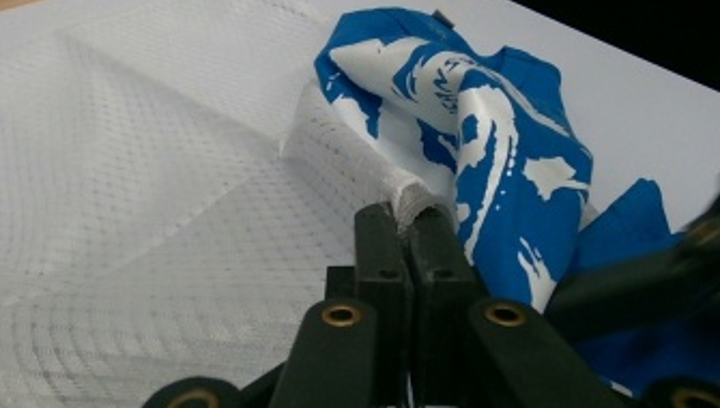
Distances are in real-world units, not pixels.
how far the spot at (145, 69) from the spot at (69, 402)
~196 millimetres
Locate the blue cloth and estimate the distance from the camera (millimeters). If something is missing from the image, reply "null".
(493, 119), 115 millimetres
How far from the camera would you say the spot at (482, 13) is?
~370 millimetres
